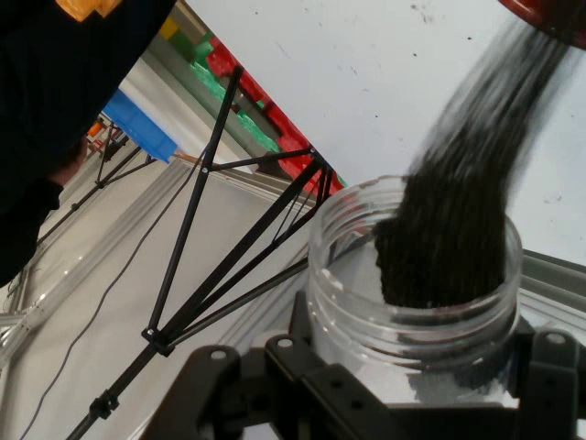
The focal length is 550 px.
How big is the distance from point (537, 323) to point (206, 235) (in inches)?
52.49

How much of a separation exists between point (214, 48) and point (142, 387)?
88.3cm

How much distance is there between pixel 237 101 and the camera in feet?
3.529

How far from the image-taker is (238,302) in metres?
0.876

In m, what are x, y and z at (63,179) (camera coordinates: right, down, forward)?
(-0.404, -0.076, 0.986)

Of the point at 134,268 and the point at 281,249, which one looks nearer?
the point at 281,249

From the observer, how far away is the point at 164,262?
2.046 m

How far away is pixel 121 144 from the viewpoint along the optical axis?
3.299 metres

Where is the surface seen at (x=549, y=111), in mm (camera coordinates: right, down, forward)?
(172, -74, 374)

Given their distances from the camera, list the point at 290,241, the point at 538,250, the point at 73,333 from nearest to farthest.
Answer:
the point at 538,250, the point at 290,241, the point at 73,333

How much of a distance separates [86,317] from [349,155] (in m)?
1.840

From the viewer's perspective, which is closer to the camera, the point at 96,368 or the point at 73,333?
the point at 96,368

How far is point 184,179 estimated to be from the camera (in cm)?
261.1

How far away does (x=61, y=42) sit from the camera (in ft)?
2.785

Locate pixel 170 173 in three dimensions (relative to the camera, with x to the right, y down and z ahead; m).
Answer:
(-0.610, -0.244, 2.789)

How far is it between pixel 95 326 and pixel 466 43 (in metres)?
1.999

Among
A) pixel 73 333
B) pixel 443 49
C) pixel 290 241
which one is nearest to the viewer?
pixel 443 49

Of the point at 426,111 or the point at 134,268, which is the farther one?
the point at 134,268

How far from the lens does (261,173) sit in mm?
1728

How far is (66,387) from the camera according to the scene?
74.39 inches

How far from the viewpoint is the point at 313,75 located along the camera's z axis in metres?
0.609

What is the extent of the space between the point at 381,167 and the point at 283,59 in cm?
17.5

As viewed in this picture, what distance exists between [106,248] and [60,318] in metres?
0.403
